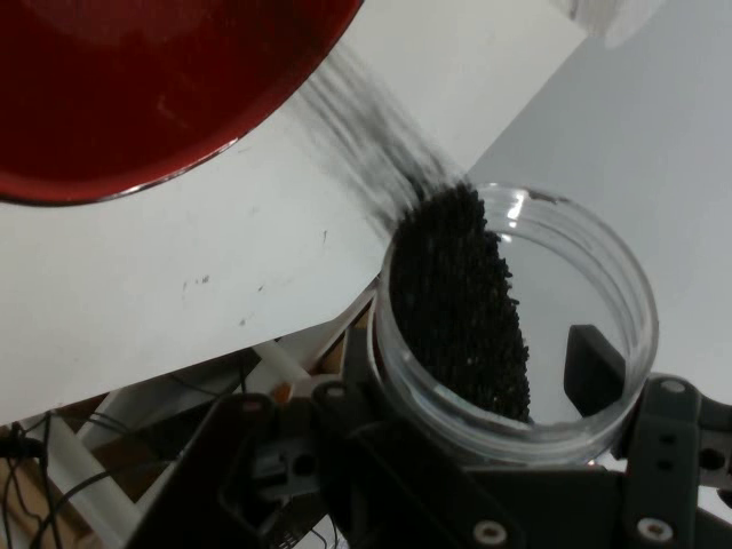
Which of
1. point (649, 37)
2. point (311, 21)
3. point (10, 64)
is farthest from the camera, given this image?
point (649, 37)

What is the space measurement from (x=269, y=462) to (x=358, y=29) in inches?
11.16

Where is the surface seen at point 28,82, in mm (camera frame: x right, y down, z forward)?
(-88, -50, 181)

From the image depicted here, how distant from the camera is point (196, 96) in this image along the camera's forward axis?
219mm

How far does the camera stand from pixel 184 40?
0.220m

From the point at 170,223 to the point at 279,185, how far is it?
3.46 inches

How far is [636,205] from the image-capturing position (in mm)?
1007

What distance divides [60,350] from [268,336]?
0.301 metres

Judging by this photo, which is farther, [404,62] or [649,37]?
[649,37]

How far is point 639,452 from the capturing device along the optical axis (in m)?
0.115

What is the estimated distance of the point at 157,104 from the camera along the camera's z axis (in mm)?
213

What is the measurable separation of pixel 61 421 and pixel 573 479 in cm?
87.7

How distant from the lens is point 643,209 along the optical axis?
1004 mm

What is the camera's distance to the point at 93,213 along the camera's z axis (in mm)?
311

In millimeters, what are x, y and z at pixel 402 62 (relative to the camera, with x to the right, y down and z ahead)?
(22, -134, 438)

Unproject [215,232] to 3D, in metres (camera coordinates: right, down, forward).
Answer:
(-0.091, -0.025, 0.417)

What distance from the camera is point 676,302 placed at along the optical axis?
40.21 inches

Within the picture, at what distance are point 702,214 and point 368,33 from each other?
73.8 cm

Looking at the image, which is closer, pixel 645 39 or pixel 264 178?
pixel 264 178

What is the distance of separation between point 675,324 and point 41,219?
95.5cm

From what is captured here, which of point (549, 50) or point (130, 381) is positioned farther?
point (549, 50)

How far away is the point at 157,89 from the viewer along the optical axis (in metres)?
0.214

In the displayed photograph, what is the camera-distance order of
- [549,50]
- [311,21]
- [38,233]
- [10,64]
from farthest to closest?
[549,50] → [38,233] → [311,21] → [10,64]
